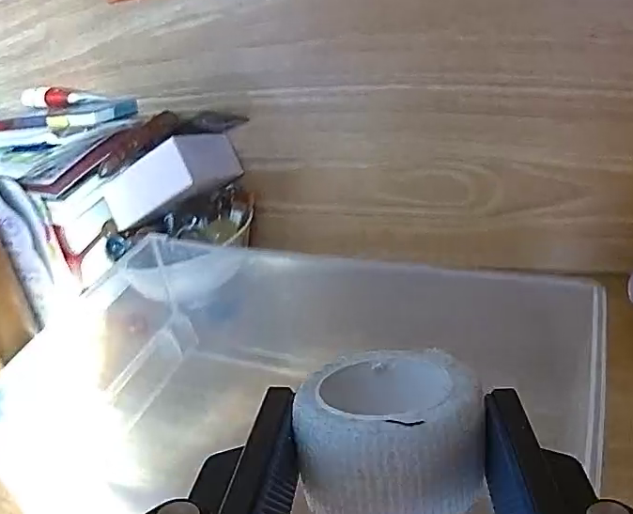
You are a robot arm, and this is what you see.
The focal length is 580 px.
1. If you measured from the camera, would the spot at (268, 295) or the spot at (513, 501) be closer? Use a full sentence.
For the spot at (268, 295) versus the spot at (513, 501), closer to the camera is the spot at (513, 501).
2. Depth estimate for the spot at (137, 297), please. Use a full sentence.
The depth at the spot at (137, 297) is 333 millimeters.
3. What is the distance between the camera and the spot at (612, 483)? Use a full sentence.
Relative to the camera, the spot at (612, 483) sits at a depth of 230 millimeters.
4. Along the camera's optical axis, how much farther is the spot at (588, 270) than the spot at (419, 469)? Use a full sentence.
Relative to the spot at (419, 469), the spot at (588, 270) is further back by 273 millimeters.
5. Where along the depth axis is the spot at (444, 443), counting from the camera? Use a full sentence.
Along the camera's viewing axis, the spot at (444, 443) is 98 millimeters out.
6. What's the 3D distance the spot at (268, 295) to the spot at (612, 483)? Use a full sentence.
The actual distance between the spot at (268, 295) and the spot at (612, 483) is close to 206 millimeters.
